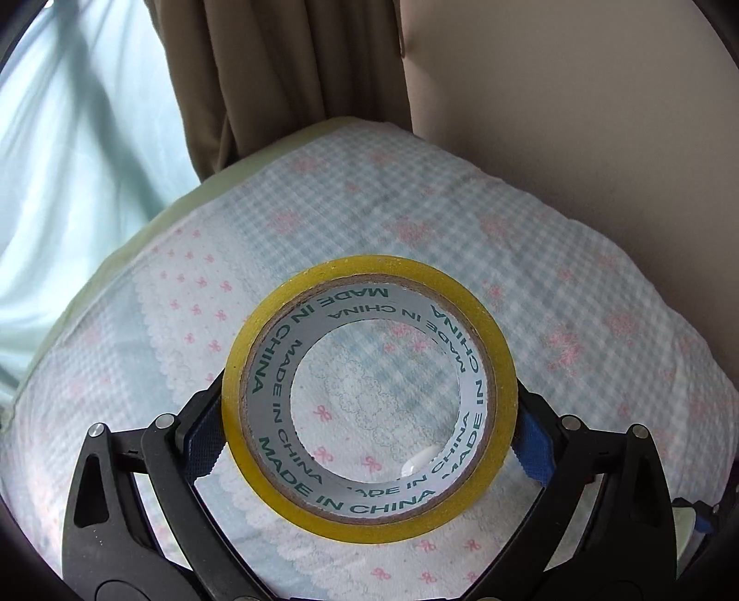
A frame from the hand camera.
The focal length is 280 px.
Distance of the surface at (481,452) from the lens?
(1) 7 centimetres (2) 12 centimetres
Answer: 1
please estimate depth for the surface at (478,252)
(1) 30 centimetres (2) 45 centimetres
Answer: 1
Tell me how far into the scene the surface at (239,65) sits, measured from the camera.
(1) 91 centimetres (2) 55 centimetres (3) 151 centimetres (4) 34 centimetres
Answer: 4
Between the surface at (337,112) and the surface at (343,461), which is at greater depth?
(1) the surface at (337,112) (2) the surface at (343,461)
Answer: 1
So how far away from us is the surface at (175,228) in this picture?
(1) 150 centimetres (2) 74 centimetres (3) 18 centimetres (4) 36 centimetres
Answer: 4
How far is the surface at (148,259) from where the picture was taken?
(1) 80 centimetres (2) 52 centimetres (3) 34 centimetres
Answer: 3
